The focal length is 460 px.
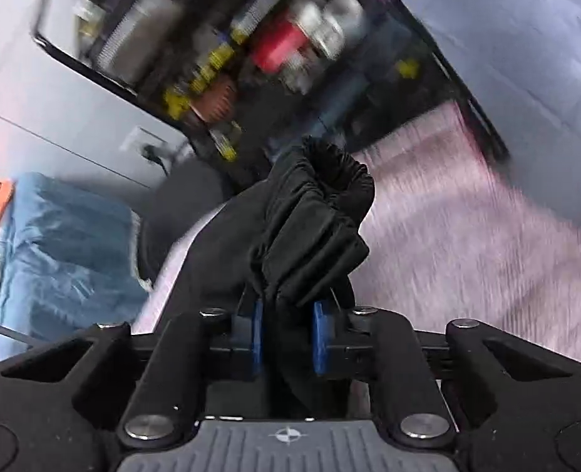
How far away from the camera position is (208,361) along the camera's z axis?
0.289ft

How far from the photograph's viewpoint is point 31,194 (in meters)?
0.958

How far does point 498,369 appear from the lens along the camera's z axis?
0.073 meters

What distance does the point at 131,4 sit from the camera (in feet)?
1.605

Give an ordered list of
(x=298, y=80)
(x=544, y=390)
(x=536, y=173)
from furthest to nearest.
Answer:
(x=536, y=173) → (x=298, y=80) → (x=544, y=390)

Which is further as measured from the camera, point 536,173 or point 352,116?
point 536,173

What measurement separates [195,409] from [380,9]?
57.9cm

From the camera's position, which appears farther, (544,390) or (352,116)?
(352,116)

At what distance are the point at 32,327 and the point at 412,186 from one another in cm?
71.6

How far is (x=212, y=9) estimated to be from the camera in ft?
1.745

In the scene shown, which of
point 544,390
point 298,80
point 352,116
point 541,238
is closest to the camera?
point 544,390

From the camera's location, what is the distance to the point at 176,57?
0.560 meters

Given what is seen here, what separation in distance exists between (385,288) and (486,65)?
3.597ft

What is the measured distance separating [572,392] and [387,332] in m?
0.039

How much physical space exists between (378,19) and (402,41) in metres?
0.129

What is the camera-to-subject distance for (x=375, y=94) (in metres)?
0.702

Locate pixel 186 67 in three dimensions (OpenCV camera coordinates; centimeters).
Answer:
(-13.4, -21.4, 57.5)

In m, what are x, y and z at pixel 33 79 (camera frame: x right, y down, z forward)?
(-0.629, -0.368, 0.991)

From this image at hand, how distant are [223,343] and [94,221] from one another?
1022 millimetres

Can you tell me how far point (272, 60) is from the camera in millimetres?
587

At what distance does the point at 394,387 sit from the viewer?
0.071 metres

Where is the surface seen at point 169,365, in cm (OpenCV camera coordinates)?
(-2.0, 2.2, 7.7)
